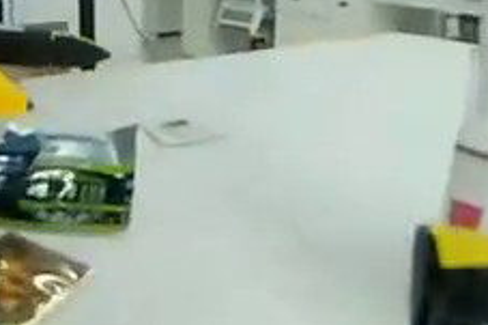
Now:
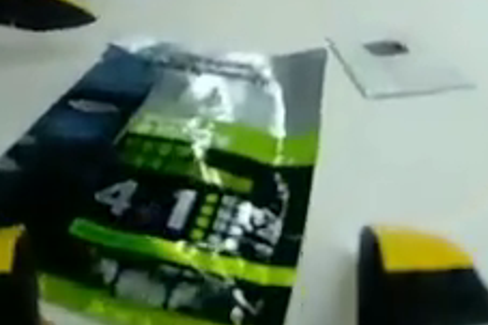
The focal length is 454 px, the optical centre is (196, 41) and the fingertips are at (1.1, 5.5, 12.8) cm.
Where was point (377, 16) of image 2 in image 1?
[172, 108]
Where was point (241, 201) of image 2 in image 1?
[100, 195]
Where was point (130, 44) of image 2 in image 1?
[19, 129]
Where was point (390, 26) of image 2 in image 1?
[181, 112]
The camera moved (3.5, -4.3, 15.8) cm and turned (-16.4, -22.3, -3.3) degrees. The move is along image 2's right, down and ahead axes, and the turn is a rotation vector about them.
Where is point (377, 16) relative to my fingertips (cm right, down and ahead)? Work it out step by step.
In image 1: (172, 108)
Lens distortion: too large to triangulate
Depth ≈ 28.7 cm
Right of the camera ≈ 12.1 cm
Down from the camera ≈ -1.7 cm
Offset = (right, down, depth) - fingertips = (12.1, -1.7, 28.7) - (1.1, 5.5, 12.8) = (11.0, -7.2, 15.9) cm
Between the fingers? no
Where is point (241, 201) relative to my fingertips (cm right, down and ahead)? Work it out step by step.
In image 1: (100, 195)
Lens distortion: large, but it mostly cancels out here
Corrected for the turn = (100, 195) rotated by (16.4, 22.3, 3.3) degrees = (276, 57)
Disparity in y = 57 - 201 = -144 px
Pixels from centre = 57 - 41 = 16 px
Depth = (focal length × move down - pixels from centre × move ahead) / disparity = (454 × (-4.3) - 16 × 15.8) / (-144) = (-1952.2 - 252.8) / (-144) = -2205 / (-144) = 15.3 cm
Right of the camera ≈ 1.6 cm
Down from the camera ≈ 5.6 cm
Offset = (right, down, depth) - fingertips = (1.6, 5.6, 15.3) - (1.1, 5.5, 12.8) = (0.5, 0.1, 2.5) cm
Between the fingers? no
